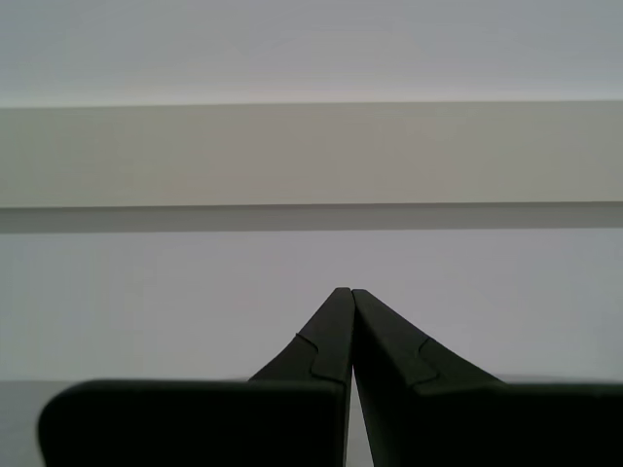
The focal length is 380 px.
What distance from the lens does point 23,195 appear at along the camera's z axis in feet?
1.500

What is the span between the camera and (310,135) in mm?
425

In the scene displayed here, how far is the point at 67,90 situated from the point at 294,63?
0.266 meters

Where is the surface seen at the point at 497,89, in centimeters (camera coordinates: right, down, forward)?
(20.3, -16.4, 42.1)

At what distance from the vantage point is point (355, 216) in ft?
1.646

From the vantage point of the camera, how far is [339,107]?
41.4 centimetres

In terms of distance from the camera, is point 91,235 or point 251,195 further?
point 91,235

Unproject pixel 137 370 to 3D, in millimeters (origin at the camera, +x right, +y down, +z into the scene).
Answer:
(-280, 210, 583)

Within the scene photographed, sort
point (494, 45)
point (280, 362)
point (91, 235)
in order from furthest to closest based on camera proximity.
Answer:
point (91, 235) → point (494, 45) → point (280, 362)

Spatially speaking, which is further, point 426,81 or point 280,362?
point 426,81

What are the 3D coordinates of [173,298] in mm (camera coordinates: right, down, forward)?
(-208, 91, 545)

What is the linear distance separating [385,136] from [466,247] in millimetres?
199

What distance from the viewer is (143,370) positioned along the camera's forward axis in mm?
583

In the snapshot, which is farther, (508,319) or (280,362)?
(508,319)

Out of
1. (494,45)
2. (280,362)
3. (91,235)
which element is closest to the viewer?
(280,362)

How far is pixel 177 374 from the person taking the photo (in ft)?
1.916

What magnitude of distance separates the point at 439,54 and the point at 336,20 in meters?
0.119

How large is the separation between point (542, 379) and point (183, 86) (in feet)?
2.094

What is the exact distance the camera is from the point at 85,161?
44.1 centimetres

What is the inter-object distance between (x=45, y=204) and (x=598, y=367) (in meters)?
0.800

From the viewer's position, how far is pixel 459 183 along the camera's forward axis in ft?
1.443

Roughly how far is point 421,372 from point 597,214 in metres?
0.556

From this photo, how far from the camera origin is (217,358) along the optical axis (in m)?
0.573
